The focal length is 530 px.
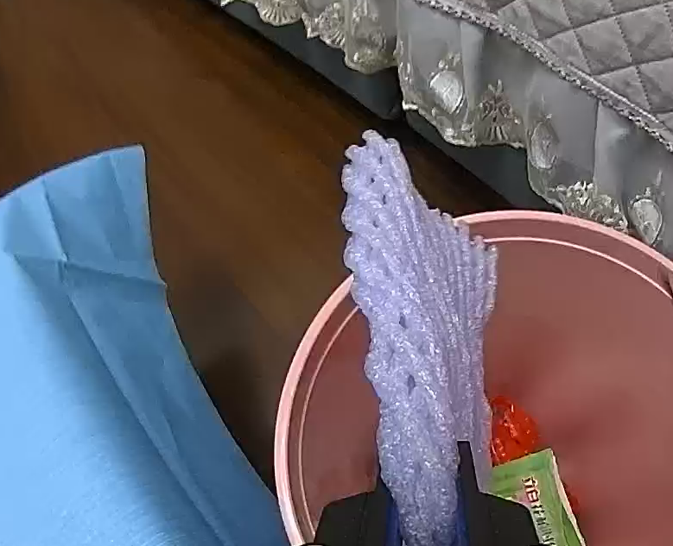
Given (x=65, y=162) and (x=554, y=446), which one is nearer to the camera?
(x=554, y=446)

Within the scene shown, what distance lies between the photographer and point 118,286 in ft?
1.09

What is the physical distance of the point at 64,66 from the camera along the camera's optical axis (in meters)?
0.95

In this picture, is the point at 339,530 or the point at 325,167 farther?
the point at 325,167

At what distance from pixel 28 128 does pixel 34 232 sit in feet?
2.38

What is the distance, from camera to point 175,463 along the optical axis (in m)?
0.24

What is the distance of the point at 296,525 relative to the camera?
202mm

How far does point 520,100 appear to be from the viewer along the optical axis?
0.41 m

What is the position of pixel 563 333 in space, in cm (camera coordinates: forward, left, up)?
(33.0, -15.1, -3.9)

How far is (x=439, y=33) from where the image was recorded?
426mm

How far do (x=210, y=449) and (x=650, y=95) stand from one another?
0.35m

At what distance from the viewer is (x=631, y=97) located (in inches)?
12.11

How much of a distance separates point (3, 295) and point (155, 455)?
0.12m

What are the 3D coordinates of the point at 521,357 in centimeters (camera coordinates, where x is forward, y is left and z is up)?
(36.8, -13.5, -6.1)

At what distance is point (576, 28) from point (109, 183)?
1.152 ft

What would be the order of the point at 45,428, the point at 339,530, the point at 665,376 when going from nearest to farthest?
the point at 339,530 < the point at 45,428 < the point at 665,376

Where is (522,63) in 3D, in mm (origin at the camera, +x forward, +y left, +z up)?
(381, -140, 170)

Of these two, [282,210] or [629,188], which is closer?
[629,188]

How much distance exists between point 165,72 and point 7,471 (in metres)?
0.81

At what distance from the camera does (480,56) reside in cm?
41.1

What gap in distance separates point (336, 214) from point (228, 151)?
0.660ft

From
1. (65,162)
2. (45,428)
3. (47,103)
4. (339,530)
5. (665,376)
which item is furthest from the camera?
(47,103)

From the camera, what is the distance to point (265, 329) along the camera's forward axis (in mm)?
578
